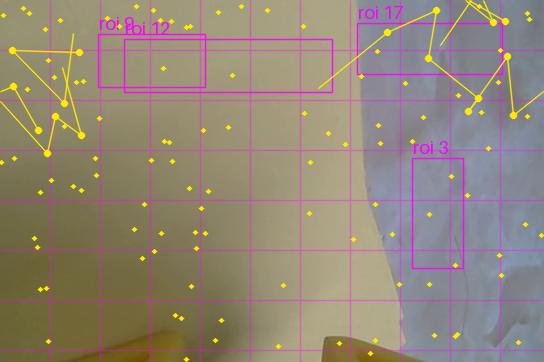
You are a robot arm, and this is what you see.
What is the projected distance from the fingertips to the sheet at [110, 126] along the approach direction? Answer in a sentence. Projected onto the approach axis, the distance from the fingertips to the sheet at [110, 126] comes to 0.010 metres.
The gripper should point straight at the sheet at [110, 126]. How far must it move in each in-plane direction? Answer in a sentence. The horizontal and vertical correction to target the sheet at [110, 126] is 0.025 metres to the left and 0.043 metres up.
